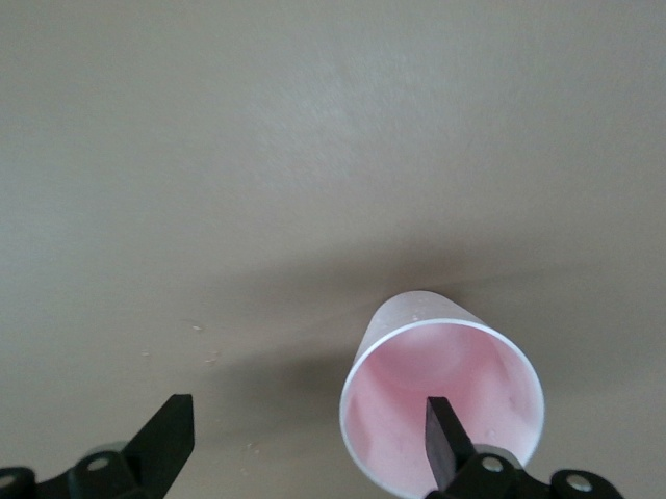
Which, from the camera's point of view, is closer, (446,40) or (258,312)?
(446,40)

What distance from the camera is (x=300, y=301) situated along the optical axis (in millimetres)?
237

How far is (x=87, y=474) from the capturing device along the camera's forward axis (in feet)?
0.329

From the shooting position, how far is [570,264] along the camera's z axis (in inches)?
8.71

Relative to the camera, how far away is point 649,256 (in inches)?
8.55

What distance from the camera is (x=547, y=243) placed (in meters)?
0.220

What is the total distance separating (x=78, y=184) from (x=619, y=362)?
0.330m

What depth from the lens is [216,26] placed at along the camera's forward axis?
8.48 inches

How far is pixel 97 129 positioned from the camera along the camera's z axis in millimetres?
229

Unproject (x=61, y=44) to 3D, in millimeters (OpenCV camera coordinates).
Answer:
(-153, -117, 223)

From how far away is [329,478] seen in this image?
25.5cm

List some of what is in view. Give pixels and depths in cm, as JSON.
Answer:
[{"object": "pink cup", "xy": [395, 400], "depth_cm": 22.0}]

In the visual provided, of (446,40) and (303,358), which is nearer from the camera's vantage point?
(446,40)

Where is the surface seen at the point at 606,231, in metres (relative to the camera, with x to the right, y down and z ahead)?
(0.146, -0.012, 0.217)

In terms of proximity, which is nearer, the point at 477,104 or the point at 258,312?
the point at 477,104

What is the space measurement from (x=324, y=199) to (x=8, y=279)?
0.204 meters

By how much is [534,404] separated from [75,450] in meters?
0.284

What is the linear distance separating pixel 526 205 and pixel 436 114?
2.71 inches
